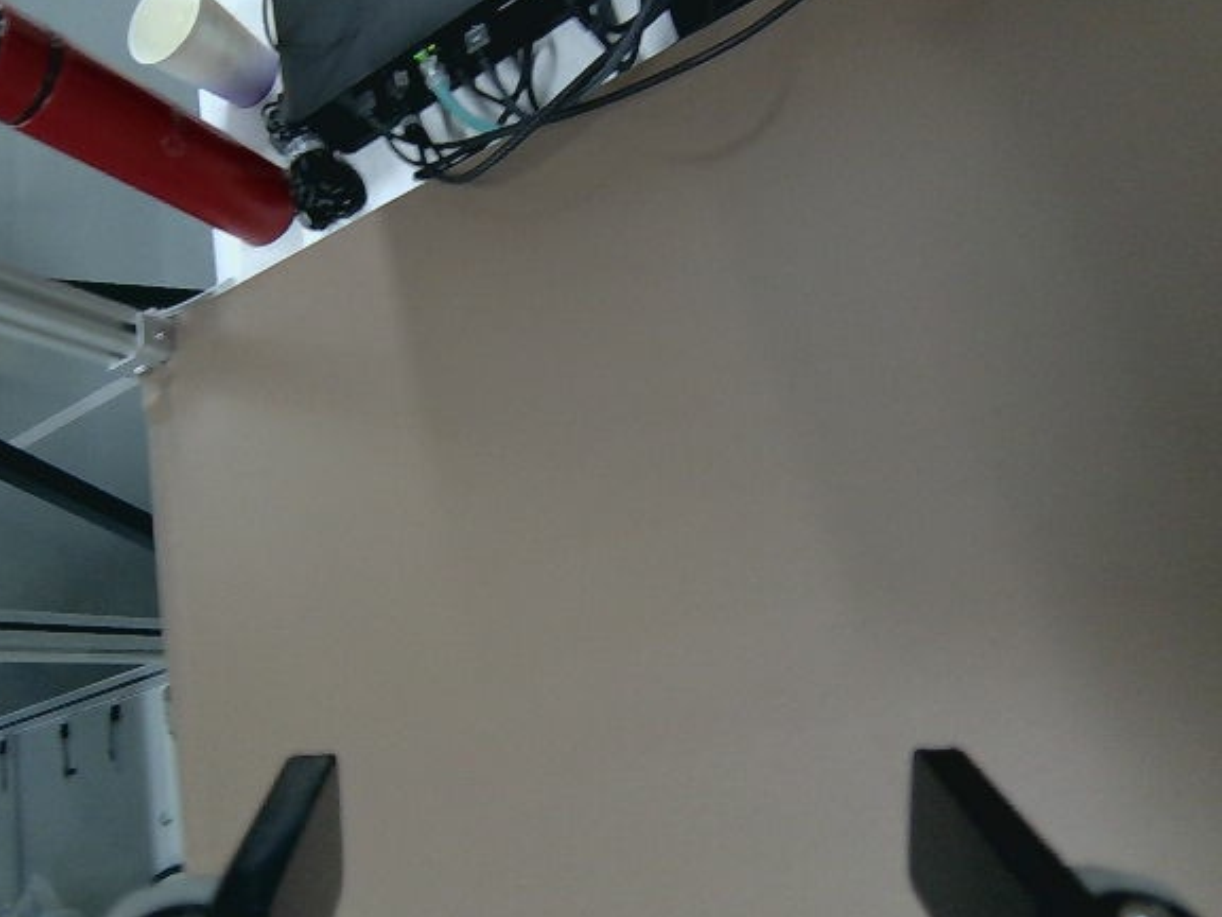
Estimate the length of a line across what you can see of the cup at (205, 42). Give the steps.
True size ≈ 6.2 cm
Endpoints: (175, 76), (231, 15)
Size in pixels = √((231 − 175)² + (76 − 15)²) = 83 px
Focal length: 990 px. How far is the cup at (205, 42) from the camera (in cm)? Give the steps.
Distance from the camera = focal length × true size ÷ size in pixels = 990 × 6.2 ÷ 83 = 74.0 cm
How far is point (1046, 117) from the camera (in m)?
0.41
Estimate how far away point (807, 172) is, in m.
0.46
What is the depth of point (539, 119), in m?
0.52
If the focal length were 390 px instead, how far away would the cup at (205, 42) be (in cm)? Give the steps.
Distance from the camera = focal length × true size ÷ size in pixels = 390 × 6.2 ÷ 83 = 29.1 cm
